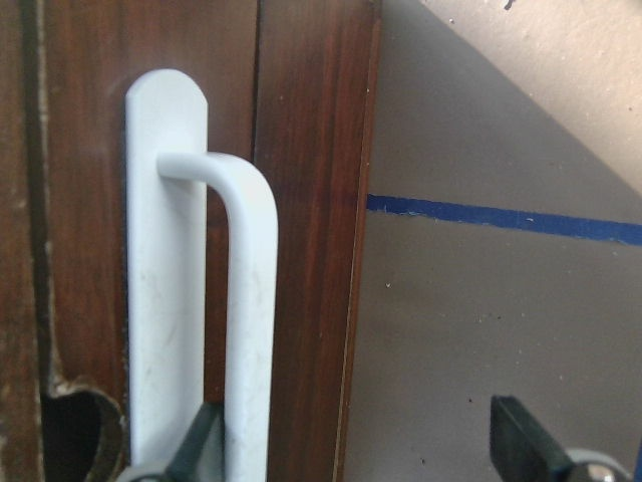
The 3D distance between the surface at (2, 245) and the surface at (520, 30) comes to 232 mm.
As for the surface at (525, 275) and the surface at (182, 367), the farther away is the surface at (525, 275).
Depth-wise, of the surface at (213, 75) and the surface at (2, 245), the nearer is the surface at (2, 245).
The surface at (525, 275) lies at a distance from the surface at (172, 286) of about 180 mm.
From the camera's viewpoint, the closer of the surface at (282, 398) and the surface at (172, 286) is the surface at (172, 286).
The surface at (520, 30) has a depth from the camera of 226 mm.
